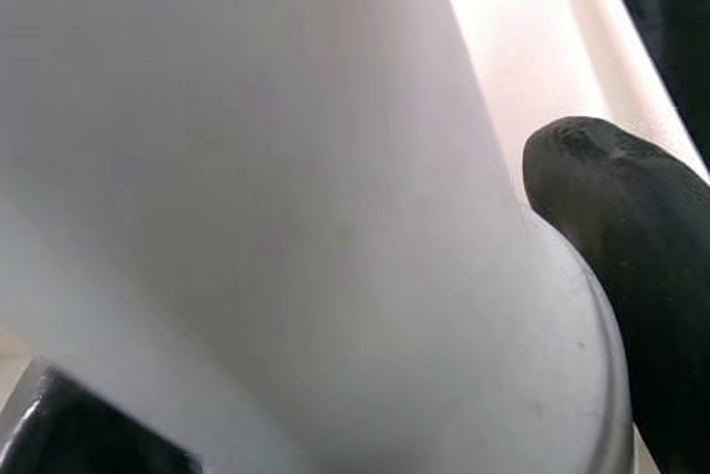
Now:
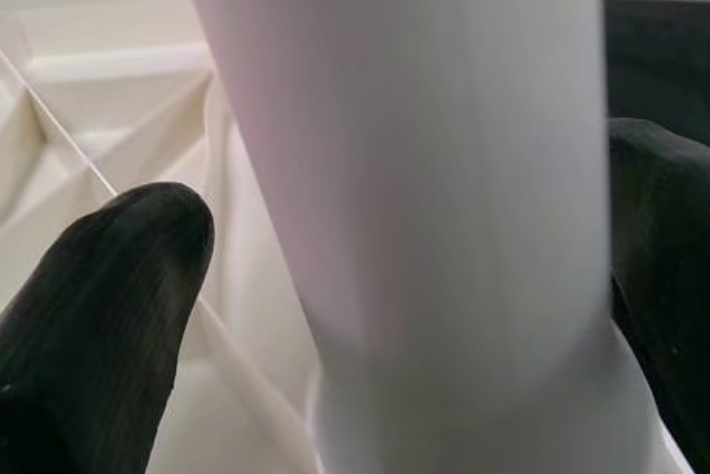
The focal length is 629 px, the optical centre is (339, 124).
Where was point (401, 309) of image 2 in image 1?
out of view
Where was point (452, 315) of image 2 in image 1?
out of view
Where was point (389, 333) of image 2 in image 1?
out of view
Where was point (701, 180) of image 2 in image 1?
on the gripper
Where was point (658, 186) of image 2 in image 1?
on the gripper
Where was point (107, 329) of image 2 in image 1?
on the gripper
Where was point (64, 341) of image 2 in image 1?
on the gripper
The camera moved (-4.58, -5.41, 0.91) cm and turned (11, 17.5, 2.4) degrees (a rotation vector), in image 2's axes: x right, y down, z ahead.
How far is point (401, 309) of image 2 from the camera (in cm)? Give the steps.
Same point in image 1: out of view, so can't triangulate
Depth ≈ 6.2 cm
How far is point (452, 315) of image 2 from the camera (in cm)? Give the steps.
Same point in image 1: out of view, so can't triangulate
Depth ≈ 6.0 cm
